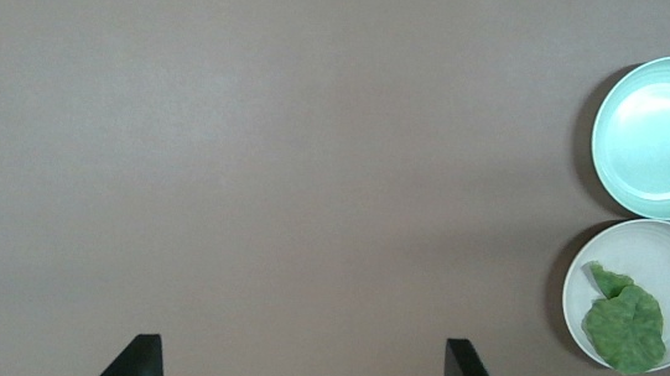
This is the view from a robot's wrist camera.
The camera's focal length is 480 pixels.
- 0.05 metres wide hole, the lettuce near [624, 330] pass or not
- Nope
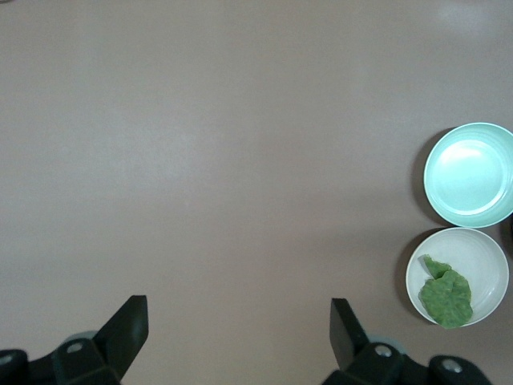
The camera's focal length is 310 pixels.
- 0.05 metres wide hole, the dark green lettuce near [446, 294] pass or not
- Nope
